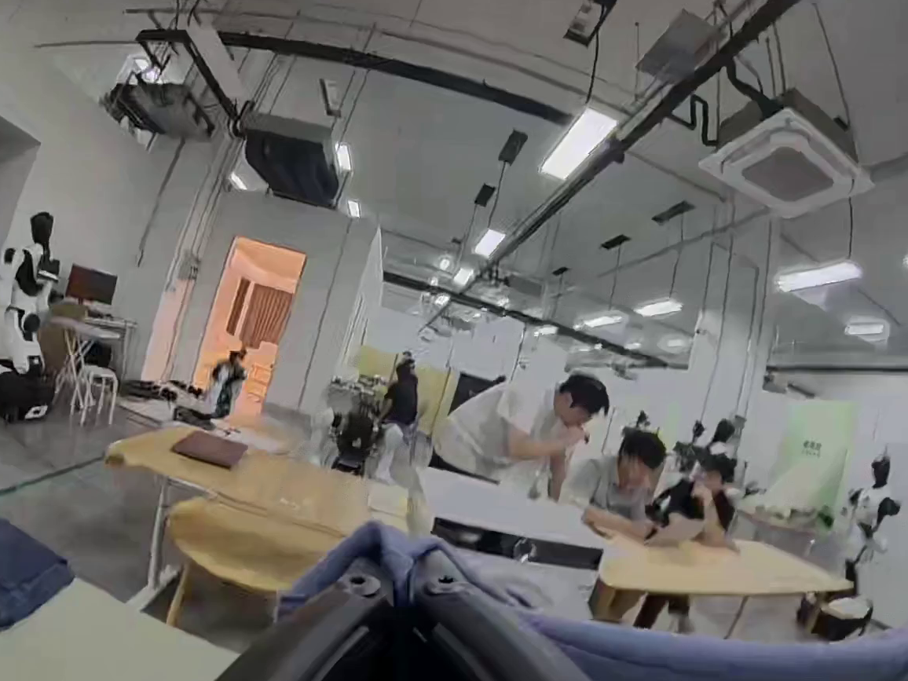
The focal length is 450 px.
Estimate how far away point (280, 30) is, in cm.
501.5
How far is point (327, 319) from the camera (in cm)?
619.7
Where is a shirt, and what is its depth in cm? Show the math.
Location: (474, 432)
Edges: (434, 447), (557, 417)
Apparent size = sqrt((557 - 434)**2 + (447 - 417)**2) = 127 px
True size ~ 63.6 cm
Depth = focal length * true size / apparent size = 450 * 63.6 / 127 = 225.4 cm
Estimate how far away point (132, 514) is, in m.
2.167
